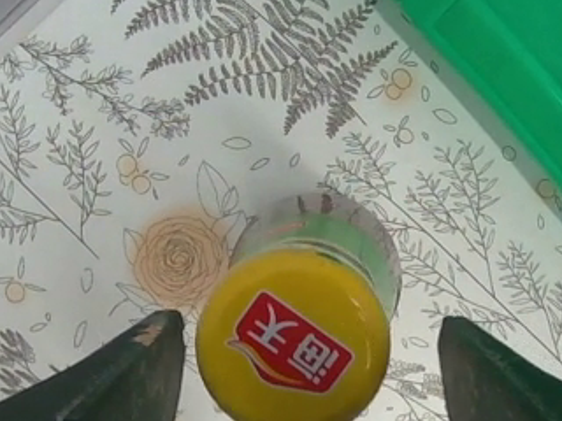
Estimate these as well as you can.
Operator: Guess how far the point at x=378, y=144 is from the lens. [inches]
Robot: approx. 11.8in
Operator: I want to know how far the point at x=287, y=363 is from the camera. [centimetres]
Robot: approx. 11.3cm
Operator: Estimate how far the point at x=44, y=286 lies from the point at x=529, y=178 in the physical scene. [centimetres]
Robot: approx. 22.0cm
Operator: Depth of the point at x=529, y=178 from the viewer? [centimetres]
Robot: approx. 29.3cm
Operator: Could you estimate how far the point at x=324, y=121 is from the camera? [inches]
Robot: approx. 11.8in
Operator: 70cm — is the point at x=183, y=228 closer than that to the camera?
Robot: yes
